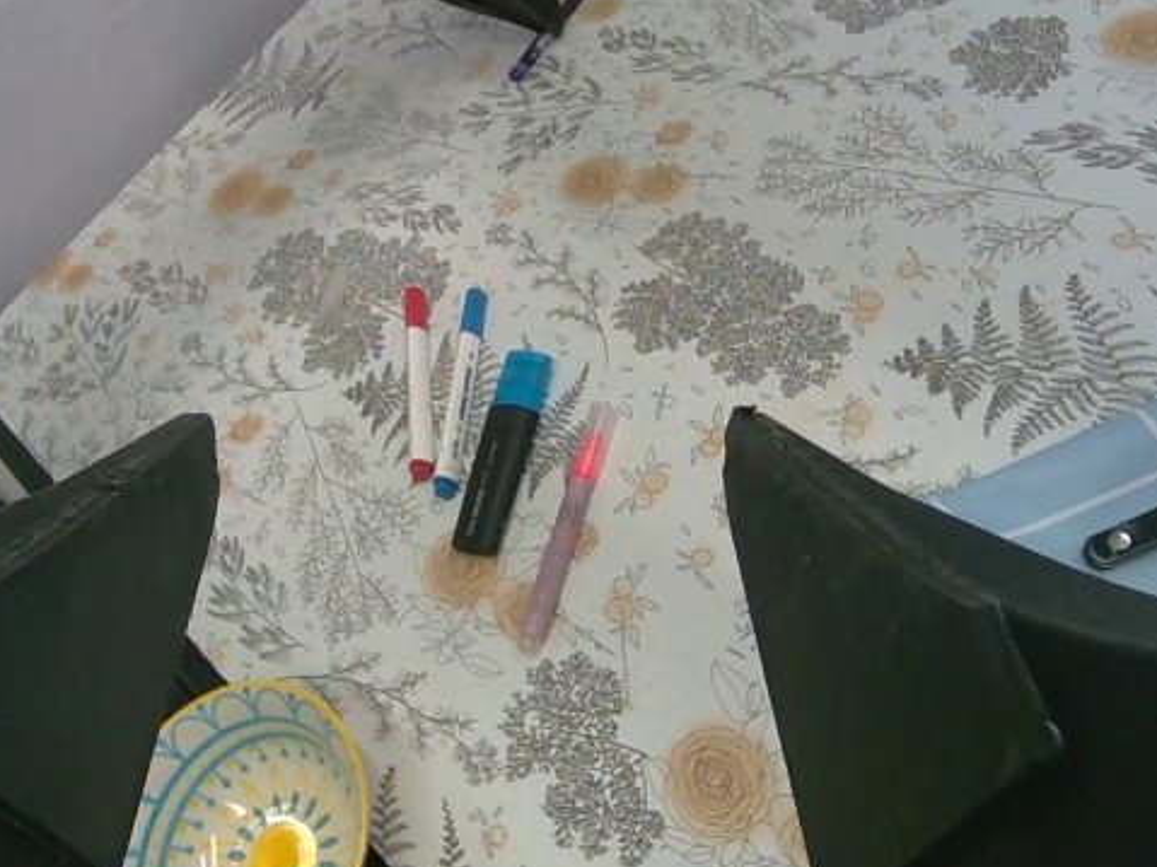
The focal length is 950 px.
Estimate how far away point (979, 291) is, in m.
0.426
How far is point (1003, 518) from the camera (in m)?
0.362
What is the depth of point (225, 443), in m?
0.555
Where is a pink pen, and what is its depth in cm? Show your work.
Location: (583, 479)
Opposite edges: (528, 651), (607, 404)
Span in the image = √((607 − 528)² + (651 − 404)²) = 259 px
True span ≈ 11.8 cm
Distance from the camera = focal length × true span / span in the image = 950 × 11.8 / 259 = 43.3 cm
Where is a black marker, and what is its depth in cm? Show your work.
Location: (513, 419)
Opposite edges: (470, 554), (535, 352)
Span in the image = √((535 − 470)² + (554 − 352)²) = 212 px
True span ≈ 10.6 cm
Distance from the camera = focal length × true span / span in the image = 950 × 10.6 / 212 = 47.5 cm
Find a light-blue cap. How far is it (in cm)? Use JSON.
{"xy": [530, 370], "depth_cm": 48.1}
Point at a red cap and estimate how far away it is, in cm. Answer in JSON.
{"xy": [416, 305], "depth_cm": 54.9}
